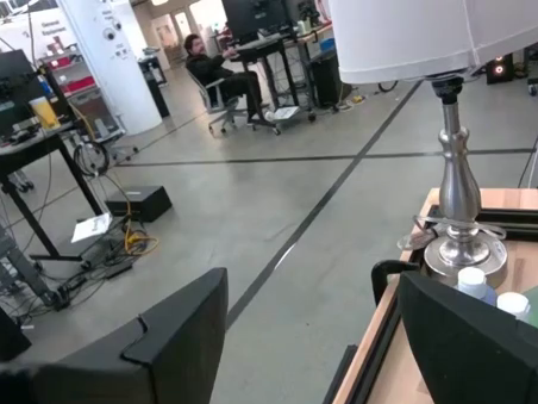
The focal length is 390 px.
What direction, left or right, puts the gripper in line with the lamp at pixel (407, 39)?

right

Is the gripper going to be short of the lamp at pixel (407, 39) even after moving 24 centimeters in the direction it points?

Yep

